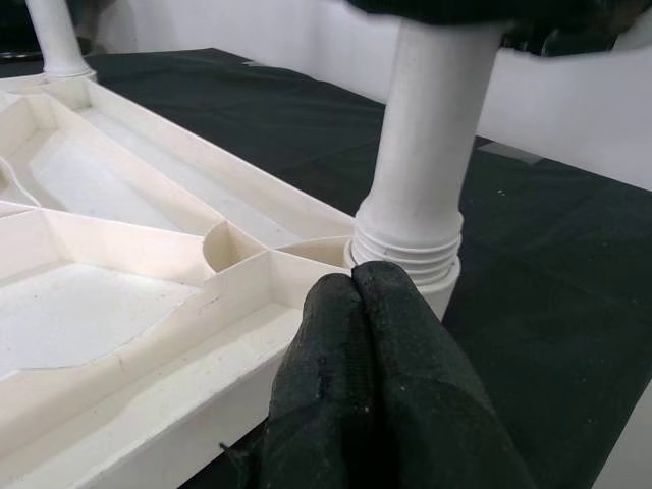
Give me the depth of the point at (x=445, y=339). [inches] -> 2.6 inches or so.
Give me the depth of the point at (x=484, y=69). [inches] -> 5.8 inches or so.
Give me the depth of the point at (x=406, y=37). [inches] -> 5.7 inches or so.
